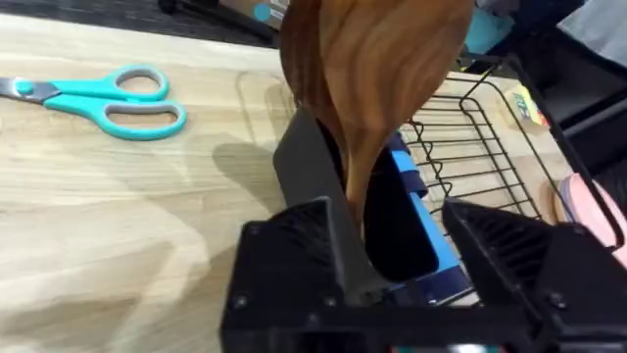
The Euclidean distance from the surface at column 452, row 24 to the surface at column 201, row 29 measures 1698 millimetres.
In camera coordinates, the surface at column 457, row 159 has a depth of 529 millimetres.
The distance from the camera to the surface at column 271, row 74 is 423 millimetres.
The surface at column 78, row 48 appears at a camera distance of 321 millimetres.
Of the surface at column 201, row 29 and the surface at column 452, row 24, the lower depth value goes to the surface at column 452, row 24.
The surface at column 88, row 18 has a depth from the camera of 1419 millimetres.
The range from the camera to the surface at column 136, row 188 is 293 millimetres.
